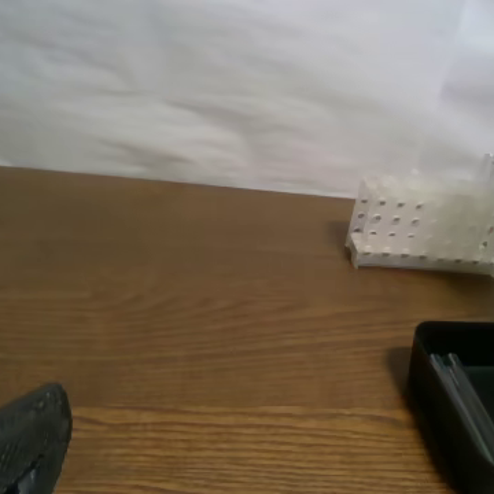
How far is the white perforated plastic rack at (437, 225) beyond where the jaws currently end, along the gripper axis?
0.388 m more.

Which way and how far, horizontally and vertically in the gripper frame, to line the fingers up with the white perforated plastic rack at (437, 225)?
Move 0.145 m to the right and 0.123 m down.

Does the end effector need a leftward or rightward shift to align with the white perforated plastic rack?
From what I can see, right.

